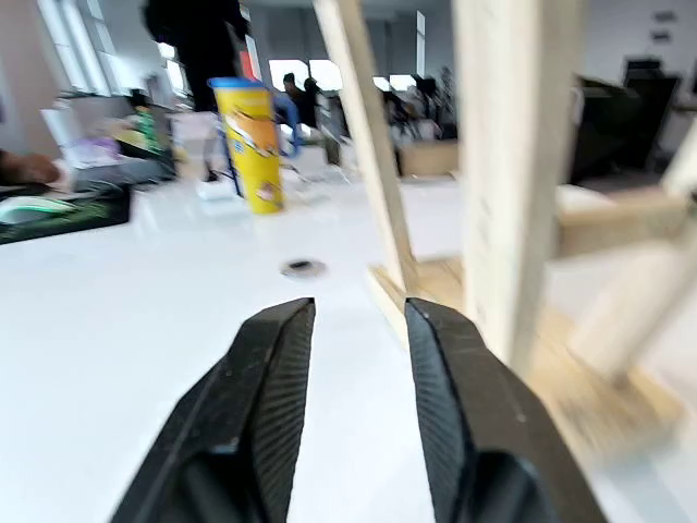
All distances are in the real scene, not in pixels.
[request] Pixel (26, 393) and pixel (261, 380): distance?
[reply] 29 centimeters.
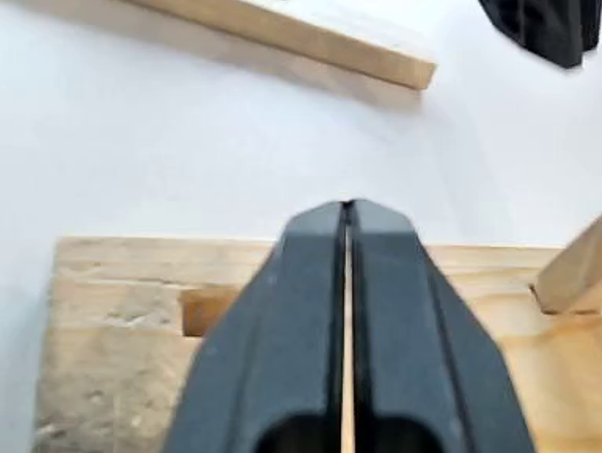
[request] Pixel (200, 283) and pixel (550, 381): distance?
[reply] 13 centimeters.
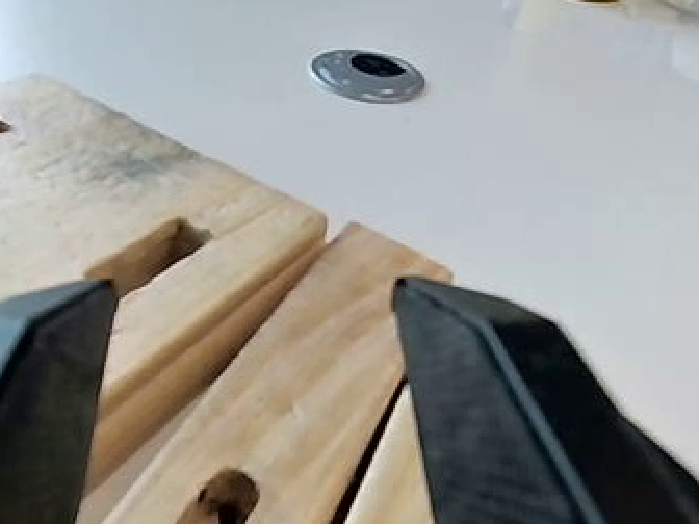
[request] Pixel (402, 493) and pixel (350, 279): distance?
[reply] 6 centimeters.
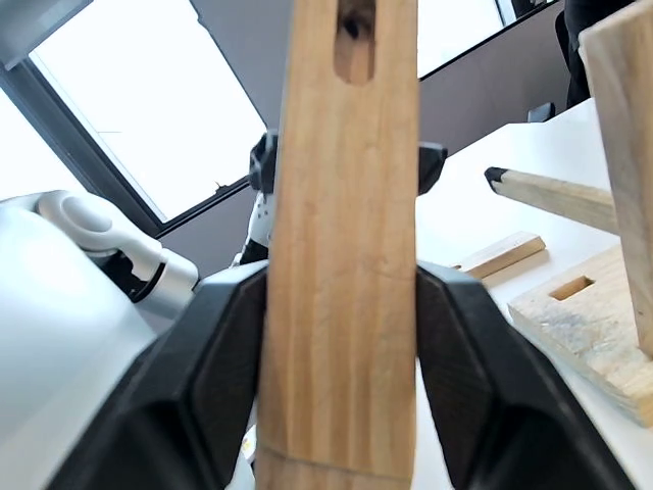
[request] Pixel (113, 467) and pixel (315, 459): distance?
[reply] 5 centimeters.
